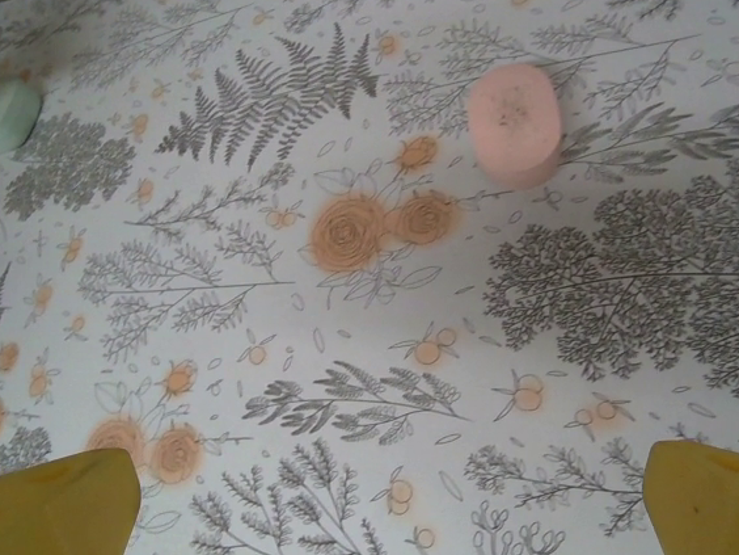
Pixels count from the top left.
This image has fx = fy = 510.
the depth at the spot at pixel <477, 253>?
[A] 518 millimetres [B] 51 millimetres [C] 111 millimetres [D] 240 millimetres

D

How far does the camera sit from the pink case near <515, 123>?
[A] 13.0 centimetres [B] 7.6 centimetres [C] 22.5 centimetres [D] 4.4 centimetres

C

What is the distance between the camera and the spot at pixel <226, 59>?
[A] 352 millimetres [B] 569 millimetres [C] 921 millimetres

A

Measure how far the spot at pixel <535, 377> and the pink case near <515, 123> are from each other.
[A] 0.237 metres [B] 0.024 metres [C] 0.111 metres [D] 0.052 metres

C

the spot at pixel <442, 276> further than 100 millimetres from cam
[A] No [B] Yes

B

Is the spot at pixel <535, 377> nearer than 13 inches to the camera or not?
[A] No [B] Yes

B

